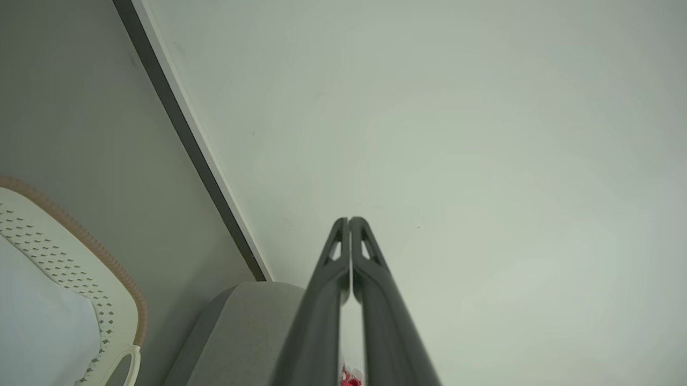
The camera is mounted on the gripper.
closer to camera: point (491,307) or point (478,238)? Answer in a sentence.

Measured from the camera, the closer of point (491,307) and point (478,238) is point (478,238).

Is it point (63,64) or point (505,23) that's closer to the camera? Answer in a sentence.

Of point (63,64) and point (505,23), the camera is closer to point (63,64).

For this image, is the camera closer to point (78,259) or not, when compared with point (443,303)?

Yes

